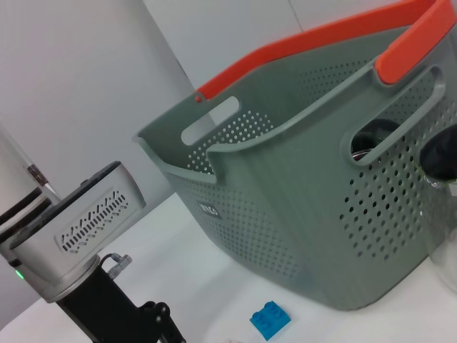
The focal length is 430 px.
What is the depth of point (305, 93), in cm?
63.2
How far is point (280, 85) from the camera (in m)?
0.663
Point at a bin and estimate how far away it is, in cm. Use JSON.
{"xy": [286, 193], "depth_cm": 33.8}
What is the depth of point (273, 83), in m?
0.668
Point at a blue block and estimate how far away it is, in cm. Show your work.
Position in the image: (269, 319)
Edges: (257, 330), (283, 308)
Apparent size = √((283 − 257)² + (330 − 308)²) = 34 px
Real size ≈ 3.3 cm
Depth = focal length × real size ÷ apparent size = 430 × 3.3 ÷ 34 = 41.7 cm
